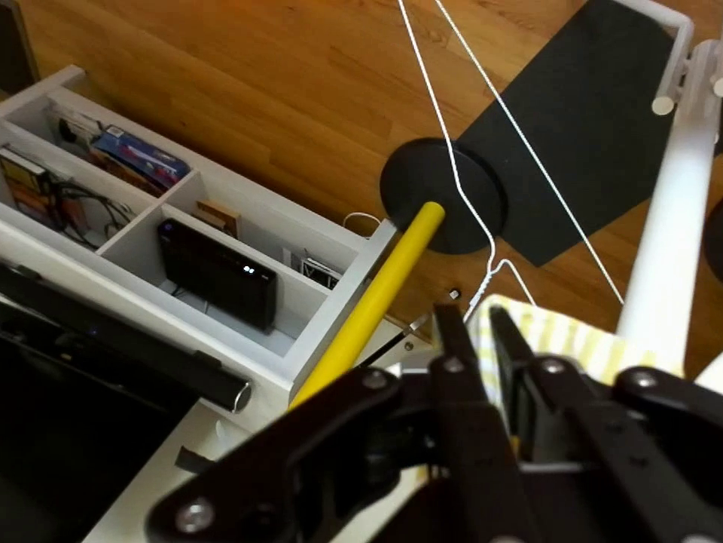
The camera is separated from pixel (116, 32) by 1.59 m.
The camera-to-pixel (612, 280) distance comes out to 1.39 m.
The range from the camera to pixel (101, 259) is 1.37 m.
